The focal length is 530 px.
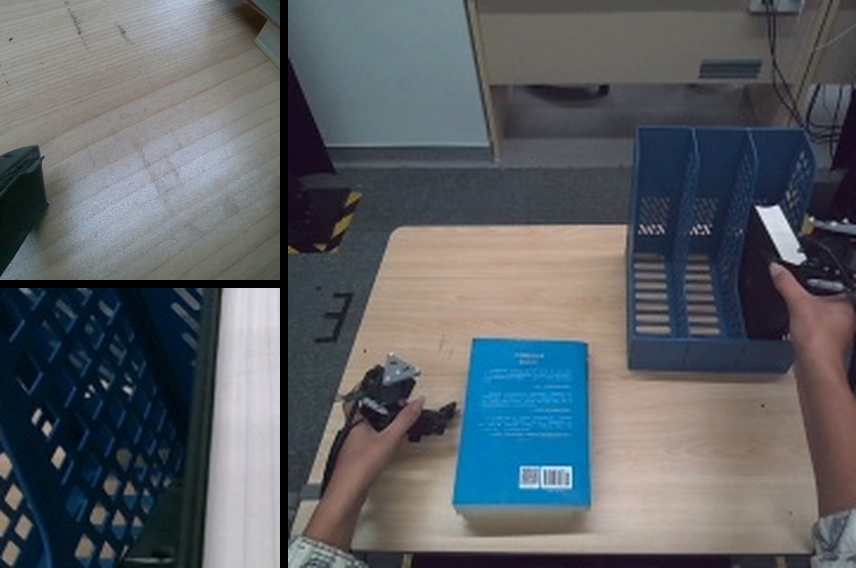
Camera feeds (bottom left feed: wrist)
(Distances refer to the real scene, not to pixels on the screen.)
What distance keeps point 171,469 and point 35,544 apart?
0.312ft

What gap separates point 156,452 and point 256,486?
229 mm

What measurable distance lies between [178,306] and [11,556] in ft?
0.585

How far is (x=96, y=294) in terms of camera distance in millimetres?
253

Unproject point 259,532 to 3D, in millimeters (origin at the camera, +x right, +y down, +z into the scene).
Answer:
(16, 15, 72)

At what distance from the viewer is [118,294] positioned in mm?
269

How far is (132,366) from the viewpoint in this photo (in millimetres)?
285

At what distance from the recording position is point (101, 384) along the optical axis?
0.257m

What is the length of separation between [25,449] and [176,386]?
13.3cm

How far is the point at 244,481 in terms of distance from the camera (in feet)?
0.258

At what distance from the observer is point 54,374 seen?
0.223m

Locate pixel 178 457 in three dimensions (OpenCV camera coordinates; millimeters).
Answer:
(25, 18, 331)

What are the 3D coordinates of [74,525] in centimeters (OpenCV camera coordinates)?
(-2.6, 4.1, 23.0)

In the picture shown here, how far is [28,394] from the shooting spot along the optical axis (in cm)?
20.9

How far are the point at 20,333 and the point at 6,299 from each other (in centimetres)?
1.2

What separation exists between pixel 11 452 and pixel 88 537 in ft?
0.206

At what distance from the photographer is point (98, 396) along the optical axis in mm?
260

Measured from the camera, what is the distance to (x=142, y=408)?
29.4 cm
